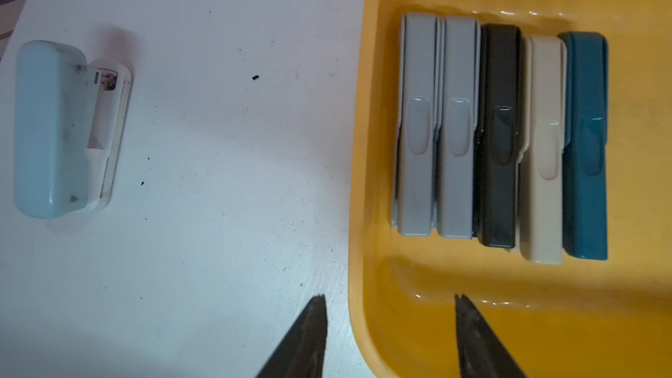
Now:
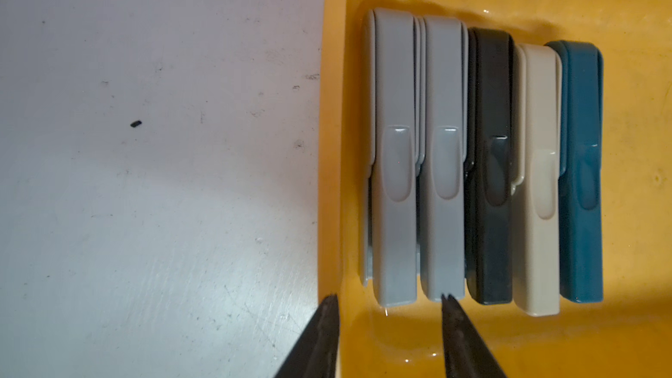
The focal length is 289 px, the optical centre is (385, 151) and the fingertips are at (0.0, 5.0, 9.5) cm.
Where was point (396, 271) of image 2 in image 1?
[413, 209]
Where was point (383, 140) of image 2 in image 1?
[407, 108]
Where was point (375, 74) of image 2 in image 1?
[406, 57]
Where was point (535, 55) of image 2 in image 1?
[541, 43]
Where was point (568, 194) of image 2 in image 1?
[572, 161]
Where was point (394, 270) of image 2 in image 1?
[411, 208]
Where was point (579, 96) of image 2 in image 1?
[585, 75]
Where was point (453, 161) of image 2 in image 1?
[464, 126]
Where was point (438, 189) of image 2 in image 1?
[451, 147]
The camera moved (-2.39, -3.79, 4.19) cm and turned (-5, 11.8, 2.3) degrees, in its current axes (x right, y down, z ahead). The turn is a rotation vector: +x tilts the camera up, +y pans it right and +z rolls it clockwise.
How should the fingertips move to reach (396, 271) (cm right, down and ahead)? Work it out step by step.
Match in image 1: (413, 209)
Lens distortion: small
Corrected for the turn = (413, 209) rotated by (5, -11.8, -2.3) degrees = (355, 183)
Disparity in y = 183 - 271 = -88 px
Pixels from centre = 183 - 151 = 32 px
Depth = (focal length · move down - pixels from centre · move ahead) / disparity = (289 · (-3.79) - 32 · 4.19) / (-88) = (-1095.31 - 134.08) / (-88) = -1229.39 / (-88) = 14.0 cm
Right of the camera ≈ 0.5 cm
Down from the camera ≈ 5.5 cm
Offset = (right, down, depth) - fingertips = (0.5, 5.5, 14.0) - (0.0, 5.0, 9.5) = (0.5, 0.5, 4.5) cm
Between the fingers? no
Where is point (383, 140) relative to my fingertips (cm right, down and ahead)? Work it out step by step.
Match in image 1: (407, 108)
Lens distortion: small
Corrected for the turn = (407, 108) rotated by (5, -11.8, -2.3) degrees = (345, 82)
Disparity in y = 82 - 140 = -58 px
Pixels from centre = 82 - 151 = -69 px
Depth = (focal length · move down - pixels from centre · move ahead) / disparity = (289 · (-3.79) - (-69) · 4.19) / (-58) = (-1095.31 - (-289.11)) / (-58) = -806.2 / (-58) = 13.9 cm
Right of the camera = (x - centre x) · depth / focal length = (383 - 385) · 13.9 / 289 = -0.1 cm
Down from the camera = (y - centre y) · depth / focal length = (140 - 151) · 13.9 / 289 = -0.5 cm
Offset = (right, down, depth) - fingertips = (-0.1, -0.5, 13.9) - (0.0, 5.0, 9.5) = (-0.1, -5.5, 4.4) cm
Between the fingers? no
